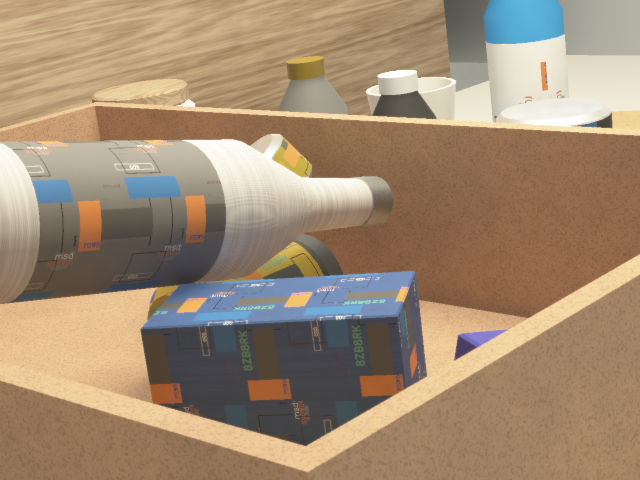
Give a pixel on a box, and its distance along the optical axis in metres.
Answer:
(286, 350), 0.631 metres

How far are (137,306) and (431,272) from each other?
21.1cm

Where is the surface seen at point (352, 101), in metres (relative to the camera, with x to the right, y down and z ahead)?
(0.041, -0.176, 1.720)

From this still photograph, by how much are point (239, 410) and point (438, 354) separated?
0.170 m

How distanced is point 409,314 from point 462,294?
0.668ft

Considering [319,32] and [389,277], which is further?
[319,32]

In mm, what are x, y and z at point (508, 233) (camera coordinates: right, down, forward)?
(112, -4, 808)

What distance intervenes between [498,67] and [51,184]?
1.860ft

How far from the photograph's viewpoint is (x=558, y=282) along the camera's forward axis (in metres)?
0.793

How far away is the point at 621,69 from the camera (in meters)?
1.574

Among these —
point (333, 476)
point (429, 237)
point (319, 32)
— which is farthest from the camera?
point (319, 32)

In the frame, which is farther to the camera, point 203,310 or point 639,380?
point 203,310

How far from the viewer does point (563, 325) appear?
476mm

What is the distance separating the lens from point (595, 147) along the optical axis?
2.457ft

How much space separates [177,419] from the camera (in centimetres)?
43.3

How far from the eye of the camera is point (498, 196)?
80.5cm

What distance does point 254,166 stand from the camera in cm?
70.9

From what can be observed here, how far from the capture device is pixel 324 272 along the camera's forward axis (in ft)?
2.655
